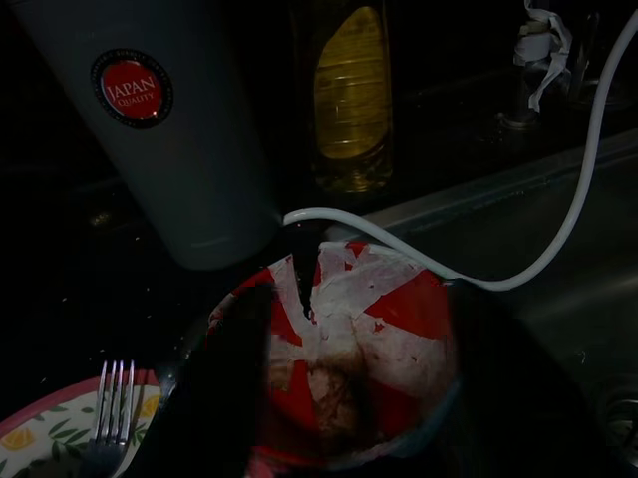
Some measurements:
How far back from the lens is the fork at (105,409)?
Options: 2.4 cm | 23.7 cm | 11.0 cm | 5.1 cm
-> 23.7 cm
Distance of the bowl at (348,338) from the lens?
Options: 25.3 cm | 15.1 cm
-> 25.3 cm
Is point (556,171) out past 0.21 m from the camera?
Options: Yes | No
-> Yes
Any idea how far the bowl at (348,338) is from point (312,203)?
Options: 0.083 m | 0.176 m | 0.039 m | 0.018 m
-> 0.176 m
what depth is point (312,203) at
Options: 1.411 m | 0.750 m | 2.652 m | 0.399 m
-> 0.399 m
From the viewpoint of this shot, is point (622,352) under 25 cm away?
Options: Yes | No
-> No
